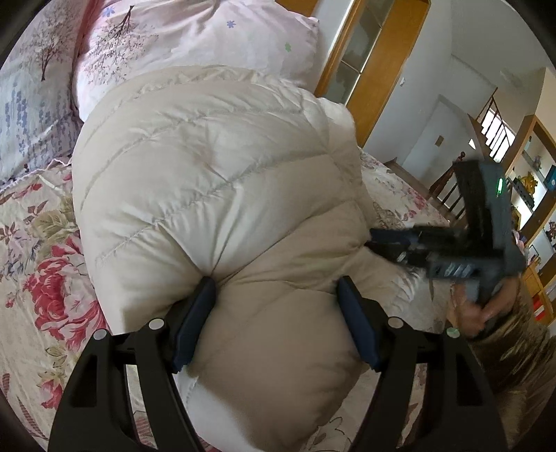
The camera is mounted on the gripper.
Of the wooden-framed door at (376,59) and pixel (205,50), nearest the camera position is pixel (205,50).
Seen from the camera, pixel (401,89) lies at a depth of 4.3ft.
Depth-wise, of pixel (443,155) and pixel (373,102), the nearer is pixel (373,102).
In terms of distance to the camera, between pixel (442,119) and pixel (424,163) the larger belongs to pixel (424,163).
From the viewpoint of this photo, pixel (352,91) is 4.8ft away.
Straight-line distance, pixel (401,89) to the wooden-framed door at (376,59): 1.1ft.
